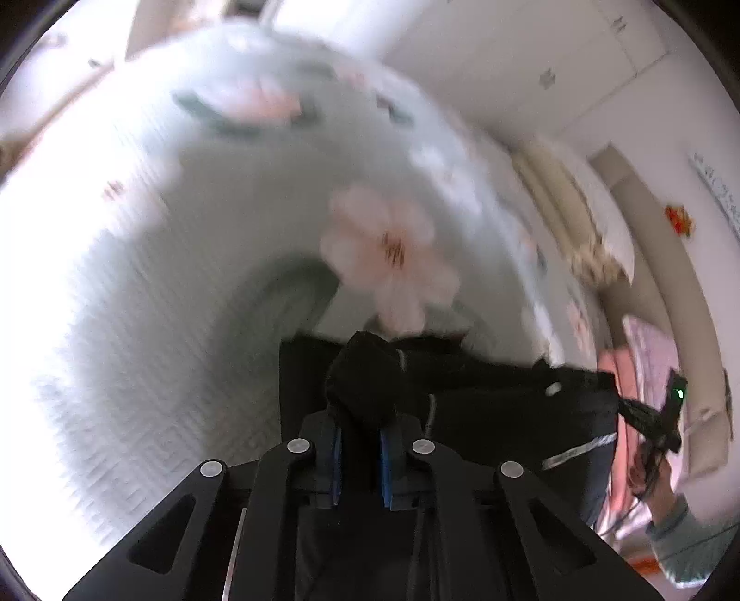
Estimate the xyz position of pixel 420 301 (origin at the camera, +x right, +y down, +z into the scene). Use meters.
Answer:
(0.062, -0.014, 0.320)

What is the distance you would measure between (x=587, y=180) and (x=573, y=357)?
815 mm

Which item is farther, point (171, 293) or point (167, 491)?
point (171, 293)

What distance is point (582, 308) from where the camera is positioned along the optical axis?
0.795 metres

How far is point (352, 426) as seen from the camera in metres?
0.097

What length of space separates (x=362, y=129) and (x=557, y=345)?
23.24 inches

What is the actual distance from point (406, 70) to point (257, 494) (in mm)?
1919

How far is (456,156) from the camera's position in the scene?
63.2cm

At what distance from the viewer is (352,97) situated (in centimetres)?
47.5

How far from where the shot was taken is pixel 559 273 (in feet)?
2.492

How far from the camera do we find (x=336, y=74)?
51.2 cm

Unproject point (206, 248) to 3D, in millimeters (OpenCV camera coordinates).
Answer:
(-131, -55, 206)

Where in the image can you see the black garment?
(486,397)

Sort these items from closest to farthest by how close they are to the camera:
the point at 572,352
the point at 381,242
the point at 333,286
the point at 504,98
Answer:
the point at 333,286, the point at 381,242, the point at 572,352, the point at 504,98

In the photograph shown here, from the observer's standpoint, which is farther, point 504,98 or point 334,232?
point 504,98

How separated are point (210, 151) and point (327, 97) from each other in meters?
0.306

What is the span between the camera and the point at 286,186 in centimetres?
27.9

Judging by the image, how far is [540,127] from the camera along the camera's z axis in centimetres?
147.1
